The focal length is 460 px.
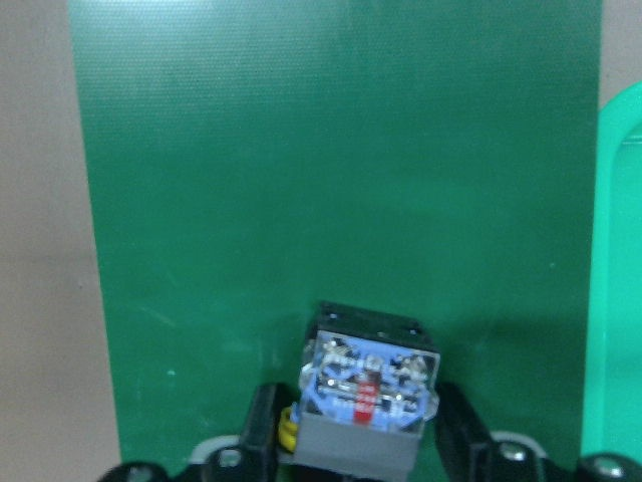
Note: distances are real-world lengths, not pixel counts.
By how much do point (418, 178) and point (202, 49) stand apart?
85 millimetres

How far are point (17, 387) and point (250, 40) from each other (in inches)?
7.86

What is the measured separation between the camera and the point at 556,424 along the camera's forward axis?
176 mm

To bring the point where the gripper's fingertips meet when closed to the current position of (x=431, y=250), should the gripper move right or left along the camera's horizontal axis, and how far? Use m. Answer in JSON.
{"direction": "right", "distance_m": 0.027}

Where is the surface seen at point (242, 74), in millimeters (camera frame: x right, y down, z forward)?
(-29, -55, 156)

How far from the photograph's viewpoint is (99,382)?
225mm

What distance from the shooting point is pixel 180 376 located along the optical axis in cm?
17.1

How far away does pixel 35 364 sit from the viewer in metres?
0.223

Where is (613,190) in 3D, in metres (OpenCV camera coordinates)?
(0.127, -0.021, 0.204)

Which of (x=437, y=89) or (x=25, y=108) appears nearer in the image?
(x=437, y=89)

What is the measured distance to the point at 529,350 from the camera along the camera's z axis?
0.172 m

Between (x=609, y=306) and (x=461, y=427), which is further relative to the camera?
(x=609, y=306)

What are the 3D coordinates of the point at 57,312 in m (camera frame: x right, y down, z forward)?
(-0.128, 0.036, 0.219)

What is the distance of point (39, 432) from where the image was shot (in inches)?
9.00

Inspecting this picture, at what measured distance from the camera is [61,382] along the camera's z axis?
0.736 ft

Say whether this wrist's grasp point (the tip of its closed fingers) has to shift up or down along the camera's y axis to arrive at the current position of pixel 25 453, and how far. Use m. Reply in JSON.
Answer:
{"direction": "down", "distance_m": 0.048}

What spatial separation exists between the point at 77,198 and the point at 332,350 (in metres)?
0.148

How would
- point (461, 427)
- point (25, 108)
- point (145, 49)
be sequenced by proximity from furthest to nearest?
point (25, 108), point (145, 49), point (461, 427)

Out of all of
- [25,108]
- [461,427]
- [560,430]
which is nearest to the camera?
[461,427]

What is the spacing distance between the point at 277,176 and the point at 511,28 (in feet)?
0.304

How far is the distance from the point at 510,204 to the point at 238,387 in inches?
4.66

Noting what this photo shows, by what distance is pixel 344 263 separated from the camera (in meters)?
0.166

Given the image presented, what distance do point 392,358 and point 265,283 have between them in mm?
56

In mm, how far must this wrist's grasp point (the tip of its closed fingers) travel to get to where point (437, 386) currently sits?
29

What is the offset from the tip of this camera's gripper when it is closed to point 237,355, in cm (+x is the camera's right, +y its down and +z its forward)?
(-4.4, -1.7, 1.0)

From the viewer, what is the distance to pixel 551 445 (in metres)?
0.177
